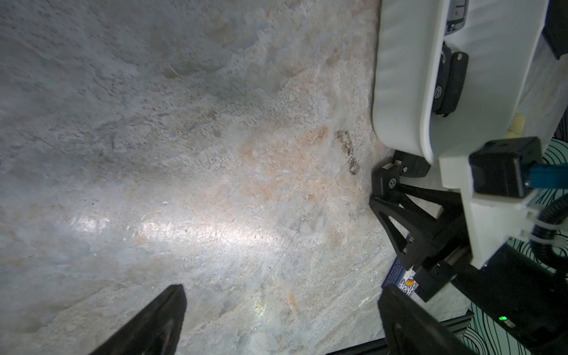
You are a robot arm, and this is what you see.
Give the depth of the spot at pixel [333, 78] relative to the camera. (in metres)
about 0.183 metres
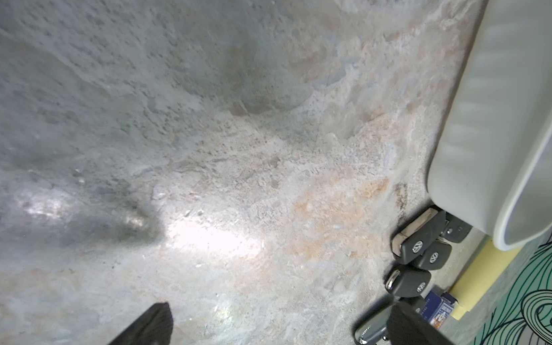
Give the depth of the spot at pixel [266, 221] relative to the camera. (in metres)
about 0.141 metres
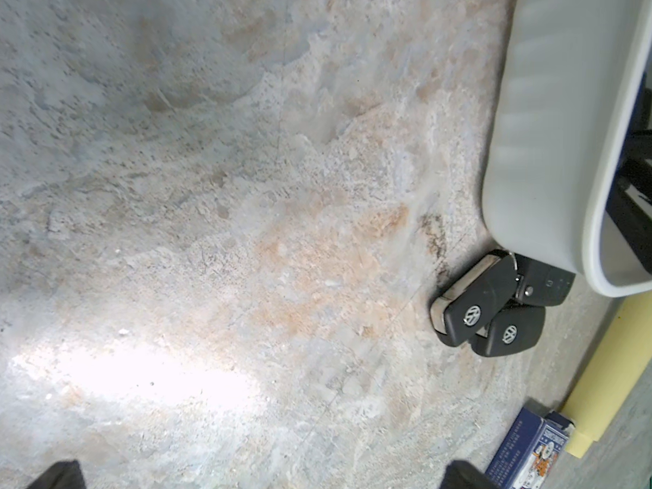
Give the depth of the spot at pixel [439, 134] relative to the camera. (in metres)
about 0.211 metres
